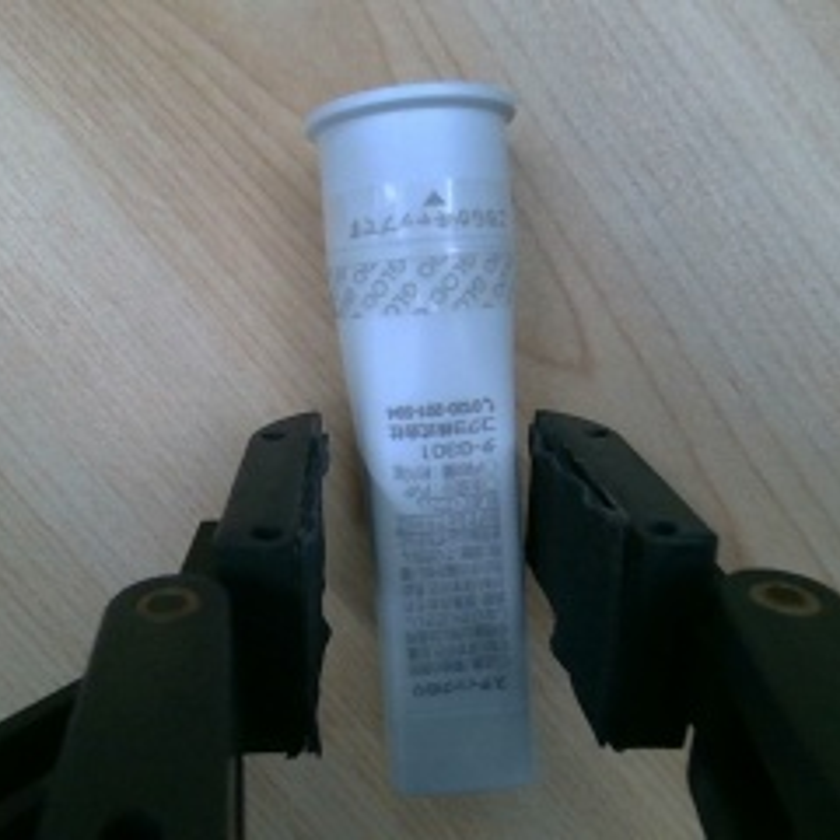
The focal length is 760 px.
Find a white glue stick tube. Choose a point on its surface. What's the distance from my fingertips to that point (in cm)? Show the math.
Where the fingertips would meet: pixel (423, 464), depth ≈ 11.2 cm
White glue stick tube: pixel (407, 138), depth ≈ 8.8 cm
Forward = object depth − fingertip depth = 8.8 − 11.2 = -2.4 cm
Right of the fingertips ≈ -0.4 cm
Down from the fingertips ≈ -3.9 cm
Total distance = √(forward² + right² + down²) = √((-2.4)² + (-0.4)² + (-3.9)²) = 4.6 cm
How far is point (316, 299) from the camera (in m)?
0.11
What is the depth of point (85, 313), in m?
0.11
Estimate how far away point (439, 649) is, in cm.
10.0
